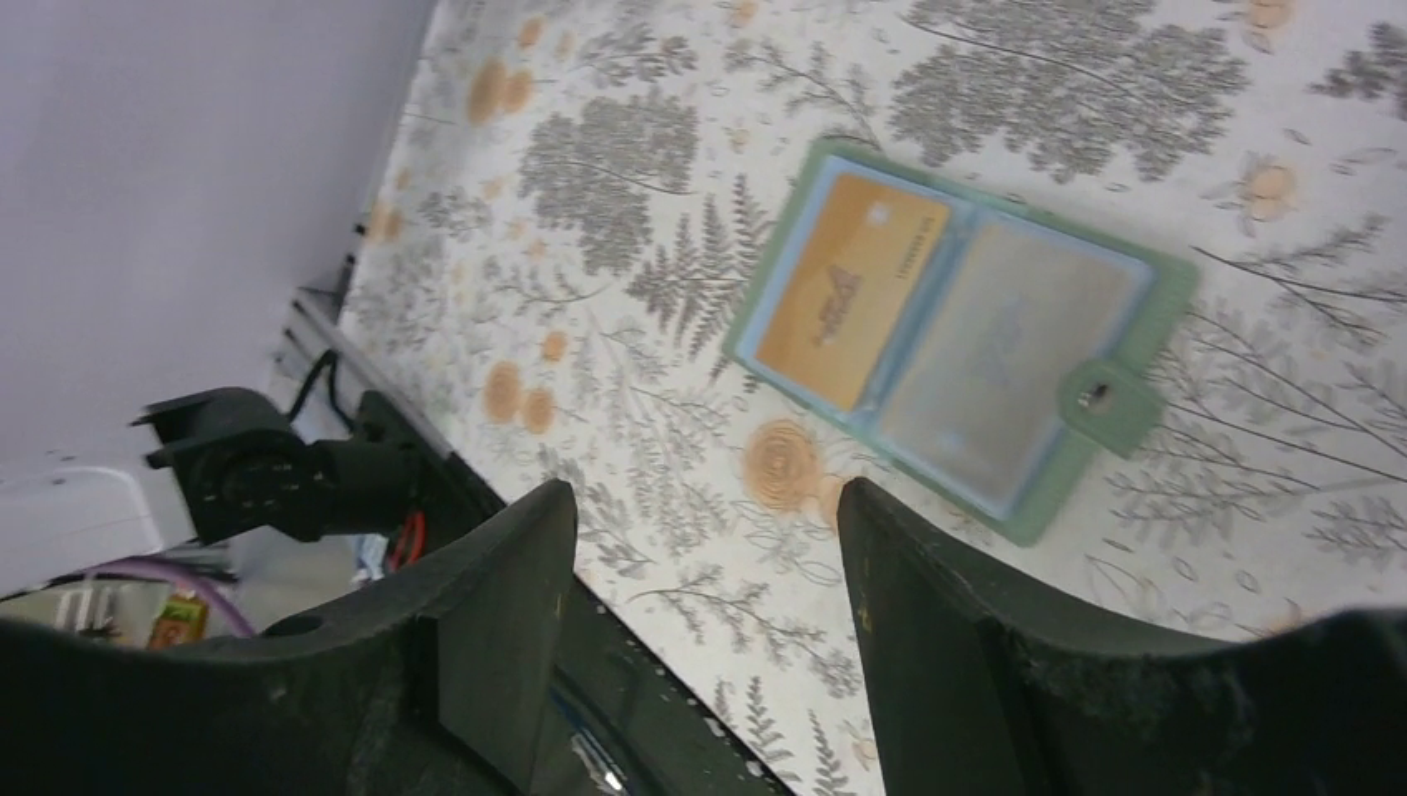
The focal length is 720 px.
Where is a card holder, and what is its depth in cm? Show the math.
Location: (954, 319)
Edge pixels: (763, 258), (1154, 424)
Size in pixels = √((1154 - 763)² + (424 - 258)²) = 425 px
Physical size ≈ 16.6 cm
Depth = focal length · physical size / size in pixels = 720 · 16.6 / 425 = 28.1 cm
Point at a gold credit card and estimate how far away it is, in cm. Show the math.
Location: (876, 231)
Edge pixels: (803, 386), (897, 188)
Size in pixels = √((897 - 803)² + (386 - 188)²) = 219 px
Physical size ≈ 8.5 cm
Depth = focal length · physical size / size in pixels = 720 · 8.5 / 219 = 27.9 cm
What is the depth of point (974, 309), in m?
0.253
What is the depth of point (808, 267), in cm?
29.9
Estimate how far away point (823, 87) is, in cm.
31.6
